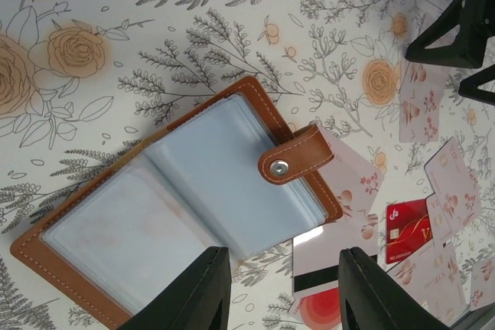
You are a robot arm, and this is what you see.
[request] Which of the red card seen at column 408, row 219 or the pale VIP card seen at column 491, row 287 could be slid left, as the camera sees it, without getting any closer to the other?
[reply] the red card
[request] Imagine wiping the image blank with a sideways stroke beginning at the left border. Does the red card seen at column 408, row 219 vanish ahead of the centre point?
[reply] no
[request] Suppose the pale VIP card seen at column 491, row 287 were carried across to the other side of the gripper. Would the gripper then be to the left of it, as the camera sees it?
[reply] no
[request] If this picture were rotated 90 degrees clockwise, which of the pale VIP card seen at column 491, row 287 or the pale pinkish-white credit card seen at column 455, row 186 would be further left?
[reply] the pale VIP card
